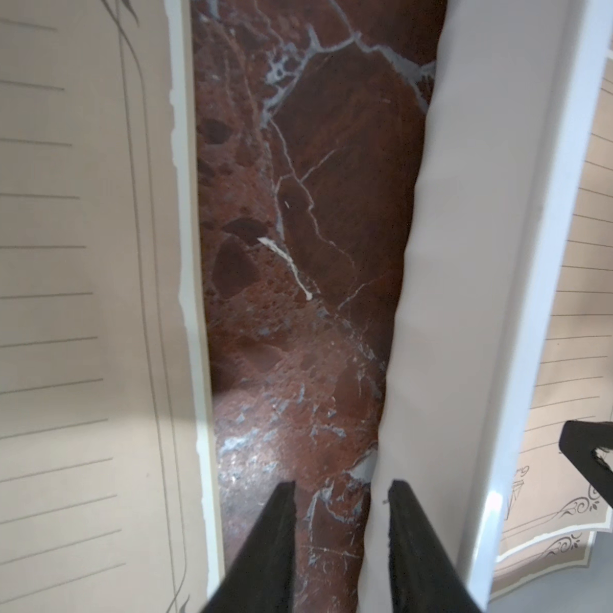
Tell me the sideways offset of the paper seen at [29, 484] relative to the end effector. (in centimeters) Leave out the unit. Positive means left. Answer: 8.9
